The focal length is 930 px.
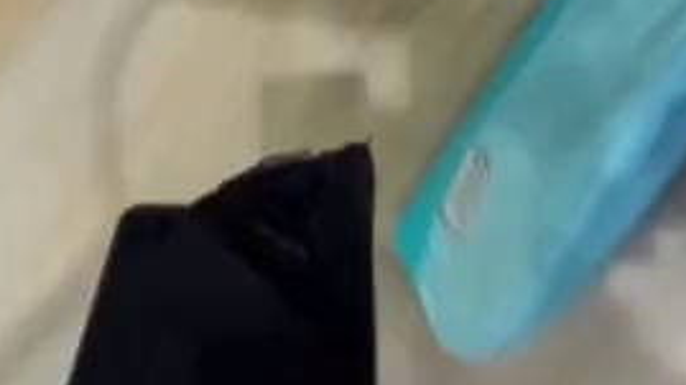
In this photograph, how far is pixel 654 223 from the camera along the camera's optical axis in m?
0.405

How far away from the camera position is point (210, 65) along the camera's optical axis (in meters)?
0.408

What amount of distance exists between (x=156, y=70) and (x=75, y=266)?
9.5 centimetres

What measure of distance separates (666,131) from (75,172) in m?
0.251

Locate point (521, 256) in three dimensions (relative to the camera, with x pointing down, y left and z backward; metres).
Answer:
(0.022, -0.063, -0.330)

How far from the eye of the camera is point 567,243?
330 mm

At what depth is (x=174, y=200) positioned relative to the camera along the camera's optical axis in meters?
0.416

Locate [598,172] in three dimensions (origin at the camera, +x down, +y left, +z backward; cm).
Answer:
(-0.7, -8.8, -31.8)

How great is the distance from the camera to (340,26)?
1.318ft

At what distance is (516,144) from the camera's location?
32.6 cm

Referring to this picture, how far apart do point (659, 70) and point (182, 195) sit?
21.2 centimetres

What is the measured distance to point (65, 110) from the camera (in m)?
0.414

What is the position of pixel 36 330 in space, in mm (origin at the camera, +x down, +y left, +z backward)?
(60, 136, -428)

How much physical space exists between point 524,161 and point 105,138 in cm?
19.1

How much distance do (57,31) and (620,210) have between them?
0.251m

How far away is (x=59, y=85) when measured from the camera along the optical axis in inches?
16.25

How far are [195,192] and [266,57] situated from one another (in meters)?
0.068

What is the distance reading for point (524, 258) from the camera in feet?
1.085

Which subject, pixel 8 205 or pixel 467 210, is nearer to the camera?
pixel 467 210
